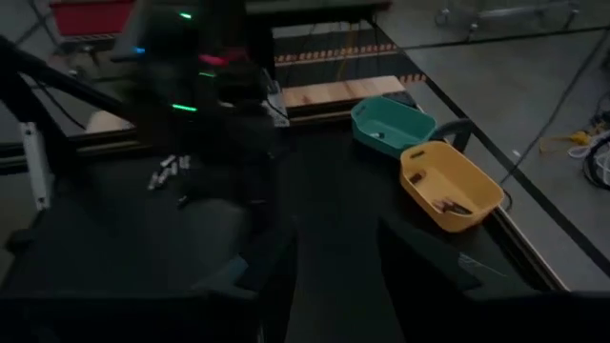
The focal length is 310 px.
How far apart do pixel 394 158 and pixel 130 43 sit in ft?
2.51

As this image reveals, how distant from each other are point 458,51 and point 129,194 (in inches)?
124.62

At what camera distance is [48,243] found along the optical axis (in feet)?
1.57

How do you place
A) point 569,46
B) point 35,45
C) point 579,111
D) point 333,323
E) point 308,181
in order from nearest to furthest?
point 333,323 → point 308,181 → point 579,111 → point 35,45 → point 569,46

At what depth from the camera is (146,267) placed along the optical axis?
44.9cm

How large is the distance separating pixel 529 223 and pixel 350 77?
164.3 centimetres

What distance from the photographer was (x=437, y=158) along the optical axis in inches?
22.04

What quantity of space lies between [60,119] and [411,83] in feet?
7.89

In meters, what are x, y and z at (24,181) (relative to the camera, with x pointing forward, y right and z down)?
(0.574, -0.532, 0.018)

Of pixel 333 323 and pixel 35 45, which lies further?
pixel 35 45

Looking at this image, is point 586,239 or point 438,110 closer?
point 586,239

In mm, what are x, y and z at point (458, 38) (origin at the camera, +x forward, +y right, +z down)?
(3079, 1525, -1343)

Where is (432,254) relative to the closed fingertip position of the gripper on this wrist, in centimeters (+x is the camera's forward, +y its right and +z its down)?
(-3.6, 1.9, 0.1)

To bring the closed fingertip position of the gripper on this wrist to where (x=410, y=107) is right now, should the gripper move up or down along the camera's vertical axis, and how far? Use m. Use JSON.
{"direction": "up", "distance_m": 0.151}

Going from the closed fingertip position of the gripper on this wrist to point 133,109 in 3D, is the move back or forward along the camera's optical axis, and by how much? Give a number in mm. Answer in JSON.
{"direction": "forward", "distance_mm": 191}

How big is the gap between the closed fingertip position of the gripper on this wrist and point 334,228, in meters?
0.40

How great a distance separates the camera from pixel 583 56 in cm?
280.0

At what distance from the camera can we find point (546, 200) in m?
1.62

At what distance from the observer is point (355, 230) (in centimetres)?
49.5

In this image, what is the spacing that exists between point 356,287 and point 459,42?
10.937 feet

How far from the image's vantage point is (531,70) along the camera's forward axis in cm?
263.2

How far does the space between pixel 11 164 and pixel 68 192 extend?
15.4 cm

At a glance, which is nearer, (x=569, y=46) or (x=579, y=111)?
(x=579, y=111)

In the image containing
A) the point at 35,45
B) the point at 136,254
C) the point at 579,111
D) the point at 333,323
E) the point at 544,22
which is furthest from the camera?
the point at 544,22

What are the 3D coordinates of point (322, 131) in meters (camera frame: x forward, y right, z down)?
(0.672, 0.033, -0.087)

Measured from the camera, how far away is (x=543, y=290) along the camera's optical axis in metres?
0.42

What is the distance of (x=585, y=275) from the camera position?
1.32m
